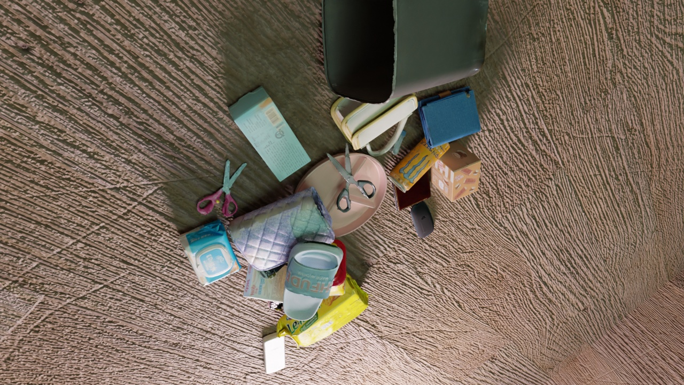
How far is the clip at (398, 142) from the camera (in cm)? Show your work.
Opposite edges: (406, 131), (392, 154)
Real size across the line of sight ≈ 5.8 cm
Apparent size = √((406 - 392)² + (154 - 131)²) = 27 px
Focal length ≈ 490 px
Depth = focal length · real size / apparent size = 490 · 5.8 / 27 = 105.3 cm
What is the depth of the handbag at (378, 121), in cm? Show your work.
Opposite edges: (330, 107), (417, 107)
Real size across the line of sight ≈ 17.6 cm
Apparent size = 417 - 330 = 87 px
Depth = focal length · real size / apparent size = 490 · 17.6 / 87 = 99.1 cm
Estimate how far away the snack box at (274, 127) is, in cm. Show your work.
Opposite edges: (243, 95), (295, 172)
Real size across the line of sight ≈ 17.0 cm
Apparent size = √((295 - 243)² + (172 - 95)²) = 93 px
Depth = focal length · real size / apparent size = 490 · 17.0 / 93 = 89.6 cm
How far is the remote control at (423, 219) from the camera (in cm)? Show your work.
Opposite edges: (416, 203), (428, 235)
Real size across the line of sight ≈ 8.9 cm
Apparent size = √((428 - 416)² + (235 - 203)²) = 34 px
Depth = focal length · real size / apparent size = 490 · 8.9 / 34 = 128.3 cm
